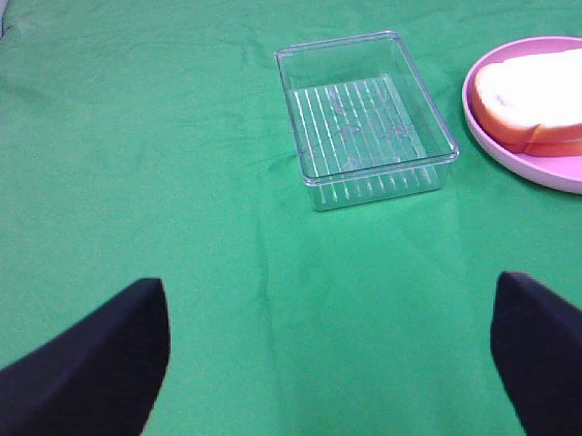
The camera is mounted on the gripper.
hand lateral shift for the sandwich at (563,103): right by 21 centimetres
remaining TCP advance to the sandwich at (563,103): 34 centimetres
